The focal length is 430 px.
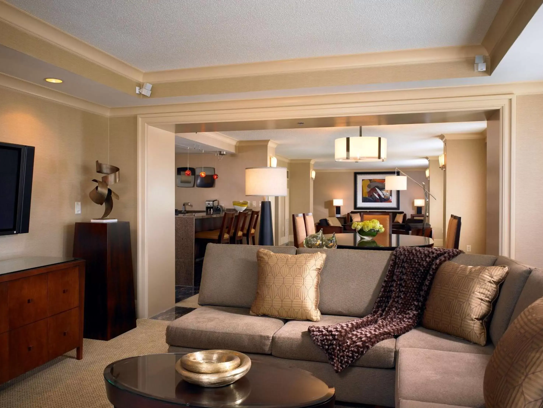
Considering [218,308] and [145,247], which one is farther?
[145,247]

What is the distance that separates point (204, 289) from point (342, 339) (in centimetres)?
122

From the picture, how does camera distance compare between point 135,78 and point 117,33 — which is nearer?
point 117,33

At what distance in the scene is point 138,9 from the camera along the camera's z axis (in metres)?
2.73

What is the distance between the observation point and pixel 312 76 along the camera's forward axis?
3.68m

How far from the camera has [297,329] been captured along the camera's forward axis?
2.59 metres

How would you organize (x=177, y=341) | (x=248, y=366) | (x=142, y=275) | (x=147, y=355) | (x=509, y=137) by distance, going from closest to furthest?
(x=248, y=366) < (x=147, y=355) < (x=177, y=341) < (x=509, y=137) < (x=142, y=275)

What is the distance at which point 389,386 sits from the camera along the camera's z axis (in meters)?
2.32

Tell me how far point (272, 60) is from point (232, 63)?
37cm

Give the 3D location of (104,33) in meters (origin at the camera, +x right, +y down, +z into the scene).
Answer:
(-1.20, -1.23, 3.09)

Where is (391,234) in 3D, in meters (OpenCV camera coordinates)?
(1.57, 0.40, 5.63)

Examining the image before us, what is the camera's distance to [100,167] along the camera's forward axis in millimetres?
3834

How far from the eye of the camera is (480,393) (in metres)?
1.68

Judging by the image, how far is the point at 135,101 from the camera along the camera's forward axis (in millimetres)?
4176

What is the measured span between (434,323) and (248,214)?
520 cm

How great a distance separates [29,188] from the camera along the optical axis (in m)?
3.29

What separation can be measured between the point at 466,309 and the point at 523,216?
5.34 ft

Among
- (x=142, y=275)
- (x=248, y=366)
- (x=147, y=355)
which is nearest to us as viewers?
(x=248, y=366)

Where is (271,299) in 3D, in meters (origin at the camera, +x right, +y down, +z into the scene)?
(0.00, 0.62, 2.80)

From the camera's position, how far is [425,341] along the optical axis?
235 centimetres

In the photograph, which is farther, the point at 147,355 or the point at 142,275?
the point at 142,275

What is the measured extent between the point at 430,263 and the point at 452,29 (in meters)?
1.65

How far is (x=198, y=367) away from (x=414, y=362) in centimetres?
102
